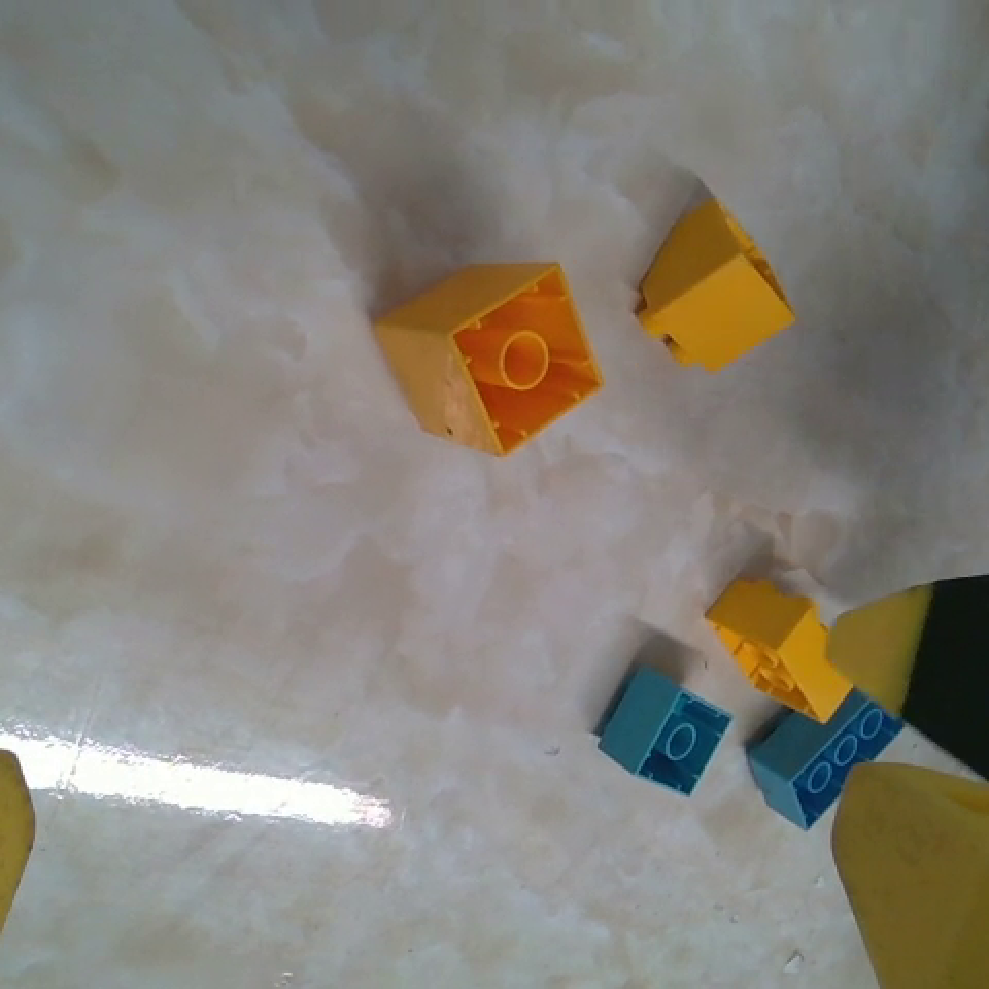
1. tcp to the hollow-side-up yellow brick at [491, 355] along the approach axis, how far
approx. 105 mm
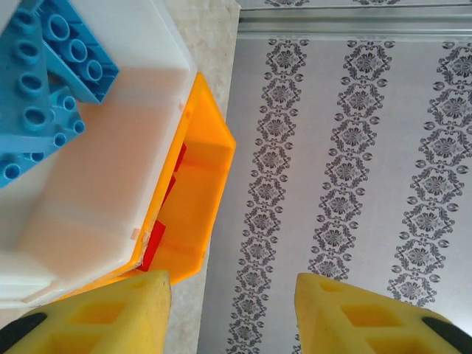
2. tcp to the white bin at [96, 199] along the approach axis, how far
approx. 92 mm
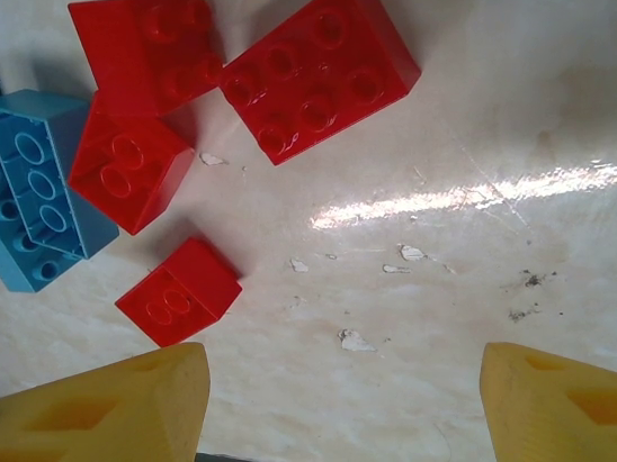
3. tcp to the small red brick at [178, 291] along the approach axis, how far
approx. 75 mm
